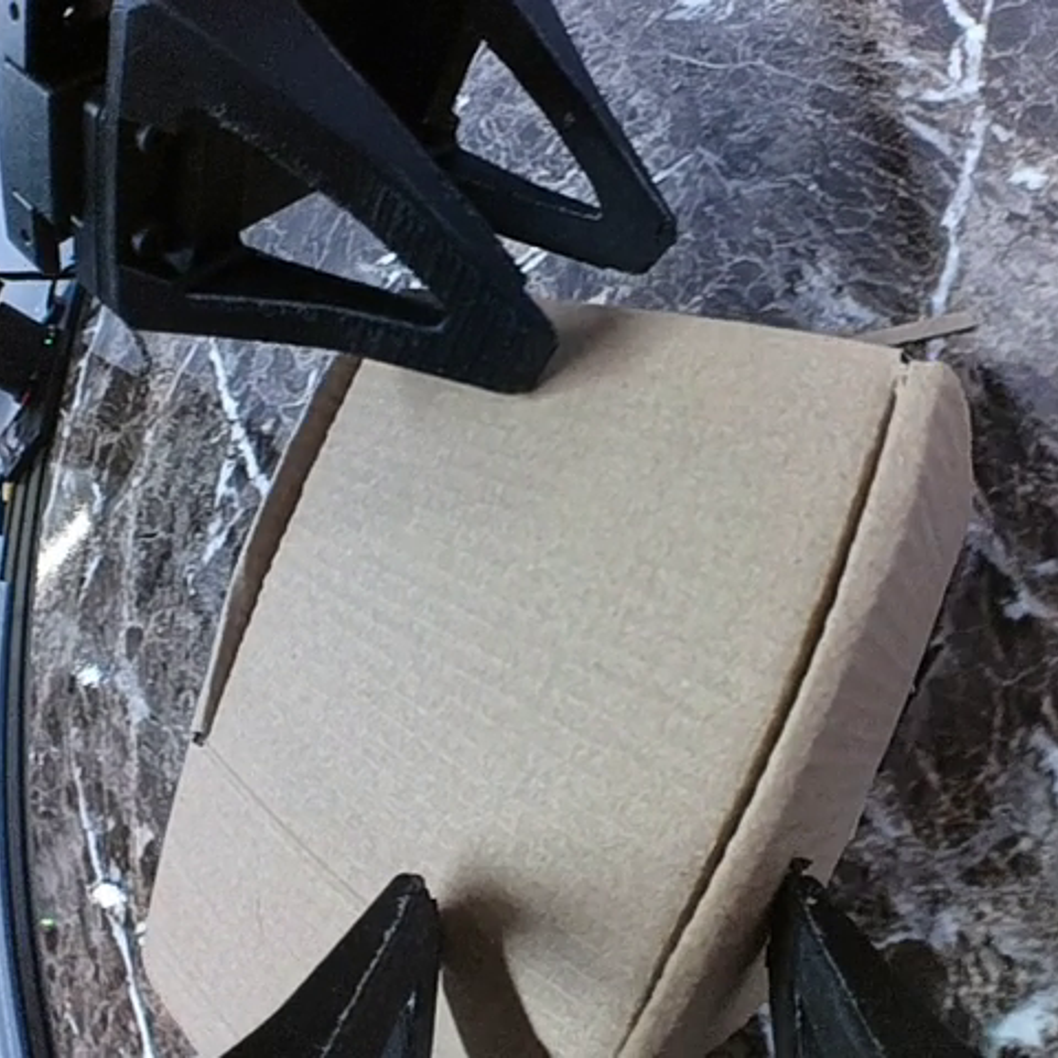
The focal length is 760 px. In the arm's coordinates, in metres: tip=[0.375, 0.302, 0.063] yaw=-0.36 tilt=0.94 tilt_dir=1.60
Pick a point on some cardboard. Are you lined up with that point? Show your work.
Cardboard: pixel (569, 655)
Spot straight below the gripper: (608, 914)
Offset right in the picture ≈ 0.000 m
Offset up in the picture ≈ 0.034 m
Picture right, in the arm's axes = (cos(yaw), sin(yaw)) = (cos(-0.36), sin(-0.36)) = (0.936, -0.352)
Picture up, in the arm's axes = (-sin(yaw), cos(yaw)) = (0.352, 0.936)
Move = offset right · picture right + offset up · picture up = 0.000 · (0.936, -0.352) + 0.034 · (0.352, 0.936) = (0.012, 0.032) m
Target = tip + move = (0.375, 0.302) + (0.012, 0.032) = (0.387, 0.334) m
Distance to move = √(0.012² + 0.032²) = 0.034 m
Lined up (within 0.02 m)? 0.034 ≥ 0.02, so no
